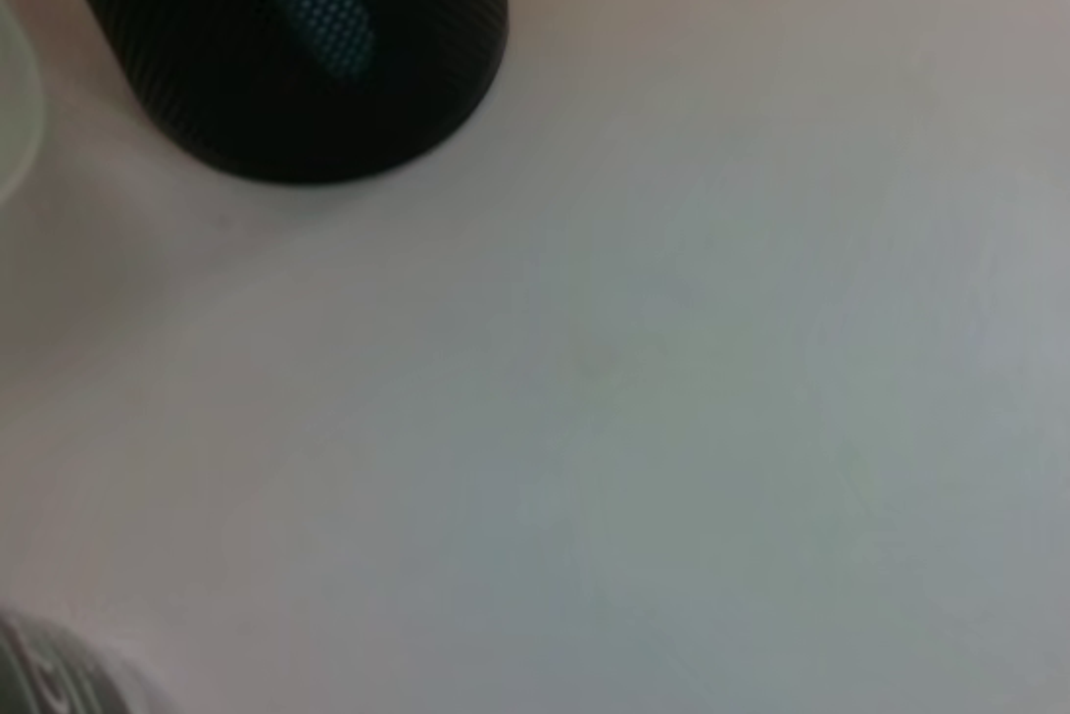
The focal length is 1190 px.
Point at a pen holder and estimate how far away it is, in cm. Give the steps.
Location: (296, 87)
Edge pixels: (126, 76), (494, 76)
Size in the image = 494 - 126 = 368 px
Physical size ≈ 6.9 cm
Distance = focal length * physical size / size in the image = 1190 * 6.9 / 368 = 22.3 cm
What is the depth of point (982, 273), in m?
0.239
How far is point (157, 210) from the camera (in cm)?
23.4
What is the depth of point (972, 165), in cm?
24.7
